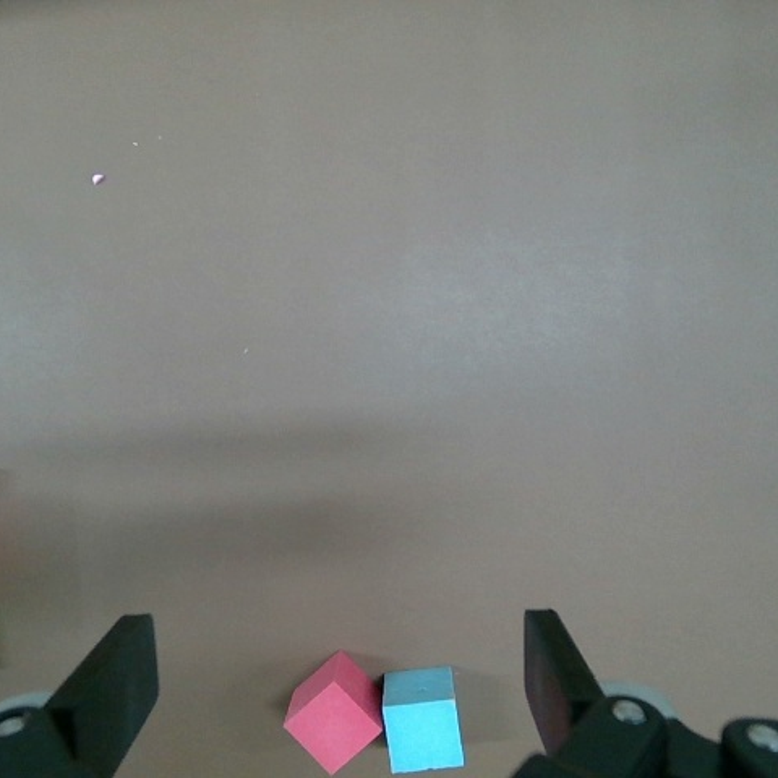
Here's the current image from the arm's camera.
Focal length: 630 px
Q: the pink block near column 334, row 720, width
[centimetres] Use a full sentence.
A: From the image, the width of the pink block near column 334, row 720 is estimated at 7.7 centimeters.
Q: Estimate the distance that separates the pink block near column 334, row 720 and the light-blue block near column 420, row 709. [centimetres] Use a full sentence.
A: The actual distance between the pink block near column 334, row 720 and the light-blue block near column 420, row 709 is close to 7.2 centimeters.
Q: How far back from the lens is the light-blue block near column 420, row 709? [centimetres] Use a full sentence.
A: The light-blue block near column 420, row 709 has a depth from the camera of 51.9 centimeters.
